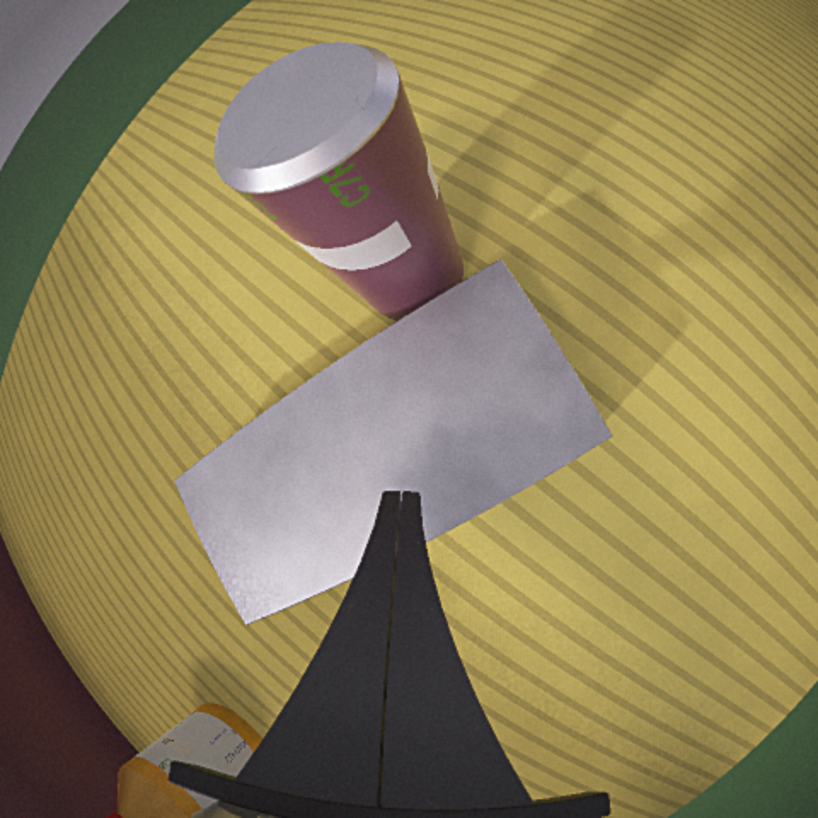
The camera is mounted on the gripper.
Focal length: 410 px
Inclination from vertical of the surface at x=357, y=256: 0°
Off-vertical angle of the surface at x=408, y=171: 0°
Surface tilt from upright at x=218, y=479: 90°
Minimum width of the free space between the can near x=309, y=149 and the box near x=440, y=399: 0.2in
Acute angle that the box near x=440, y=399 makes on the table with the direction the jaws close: 32°
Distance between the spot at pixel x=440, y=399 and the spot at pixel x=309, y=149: 4.1in
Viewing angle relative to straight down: 15°
